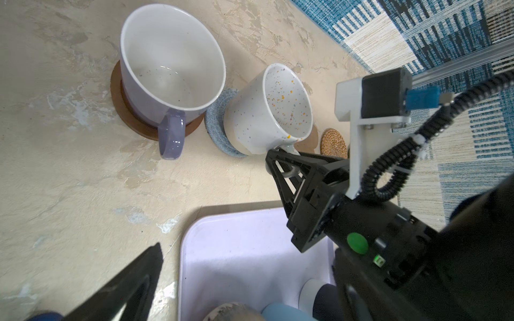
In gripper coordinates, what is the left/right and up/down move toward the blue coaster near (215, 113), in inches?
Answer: In gripper coordinates, pointing the fingers straight at the blue coaster near (215, 113) calls for a shift of 1.7 inches to the left and 0.8 inches up.
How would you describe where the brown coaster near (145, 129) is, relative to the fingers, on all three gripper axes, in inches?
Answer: 4.6 inches to the left, 0.7 inches up and 5.5 inches forward to get there.
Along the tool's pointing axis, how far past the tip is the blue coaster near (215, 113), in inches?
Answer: I'd say 8.0 inches.
